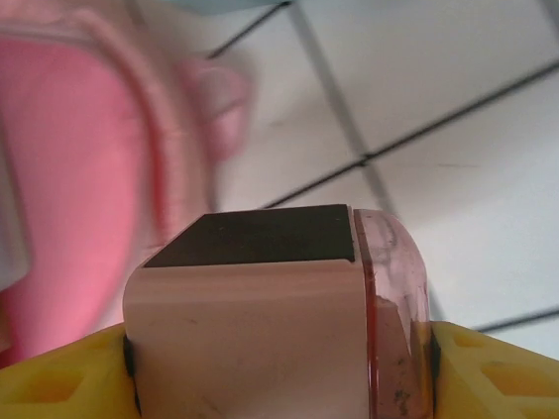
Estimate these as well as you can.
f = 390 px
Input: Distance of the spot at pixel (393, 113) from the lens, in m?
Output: 0.20 meters.
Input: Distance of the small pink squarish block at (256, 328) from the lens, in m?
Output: 0.07 meters.
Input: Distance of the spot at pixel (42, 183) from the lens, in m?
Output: 0.27 meters.
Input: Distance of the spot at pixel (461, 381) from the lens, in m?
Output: 0.07 meters.
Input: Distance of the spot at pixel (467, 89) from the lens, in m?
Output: 0.18 meters.
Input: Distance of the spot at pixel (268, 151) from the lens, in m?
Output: 0.23 meters.
